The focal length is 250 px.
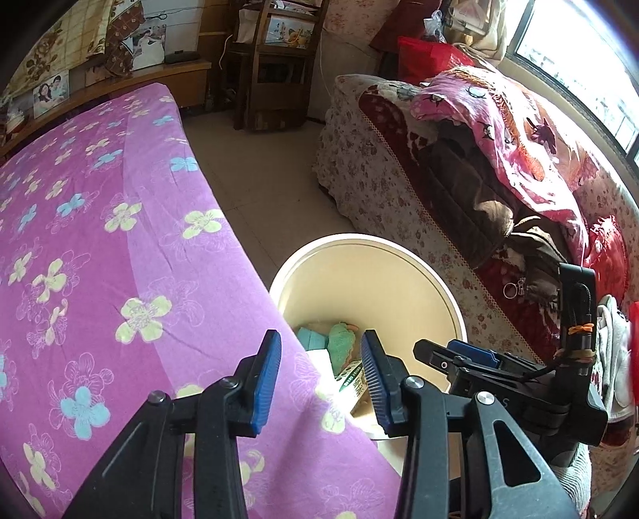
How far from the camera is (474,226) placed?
0.424 metres

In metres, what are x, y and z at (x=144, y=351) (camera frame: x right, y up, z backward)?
(-0.106, -0.047, -0.116)

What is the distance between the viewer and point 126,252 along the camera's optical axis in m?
0.147

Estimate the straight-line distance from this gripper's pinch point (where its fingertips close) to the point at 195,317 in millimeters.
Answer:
78

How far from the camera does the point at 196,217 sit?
7.18 inches

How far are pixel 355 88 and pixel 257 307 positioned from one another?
704mm

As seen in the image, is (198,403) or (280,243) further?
(280,243)

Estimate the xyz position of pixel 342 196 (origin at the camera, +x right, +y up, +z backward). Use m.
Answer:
(0.083, 0.278, -0.844)

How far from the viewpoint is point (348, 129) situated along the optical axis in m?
0.667

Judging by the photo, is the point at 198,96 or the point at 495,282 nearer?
the point at 495,282

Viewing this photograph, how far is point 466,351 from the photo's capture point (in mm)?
199

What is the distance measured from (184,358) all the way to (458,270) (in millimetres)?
572

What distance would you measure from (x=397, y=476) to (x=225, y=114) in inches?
68.45

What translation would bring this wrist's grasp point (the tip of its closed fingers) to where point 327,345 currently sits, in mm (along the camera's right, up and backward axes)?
(17, -102, -331)

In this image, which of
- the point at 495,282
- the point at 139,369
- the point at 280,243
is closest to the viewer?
the point at 139,369

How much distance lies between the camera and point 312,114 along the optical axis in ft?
4.330

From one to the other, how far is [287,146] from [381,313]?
103.5cm

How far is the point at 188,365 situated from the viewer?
12.1 centimetres

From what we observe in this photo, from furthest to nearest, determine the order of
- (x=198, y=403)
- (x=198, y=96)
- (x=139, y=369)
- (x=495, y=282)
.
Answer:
(x=198, y=96) → (x=495, y=282) → (x=139, y=369) → (x=198, y=403)

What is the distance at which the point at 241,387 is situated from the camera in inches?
3.04

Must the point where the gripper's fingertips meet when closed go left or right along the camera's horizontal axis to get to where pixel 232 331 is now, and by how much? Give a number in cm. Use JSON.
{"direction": "left", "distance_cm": 5.3}

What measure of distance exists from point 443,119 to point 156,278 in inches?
22.23

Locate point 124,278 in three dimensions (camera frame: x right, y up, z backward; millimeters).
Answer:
(-140, -3, -136)

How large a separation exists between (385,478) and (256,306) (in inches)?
5.56

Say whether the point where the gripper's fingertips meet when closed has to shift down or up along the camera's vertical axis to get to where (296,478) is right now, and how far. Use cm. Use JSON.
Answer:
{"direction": "down", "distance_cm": 7.7}

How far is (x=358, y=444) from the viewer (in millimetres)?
120

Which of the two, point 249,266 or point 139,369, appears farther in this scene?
point 249,266
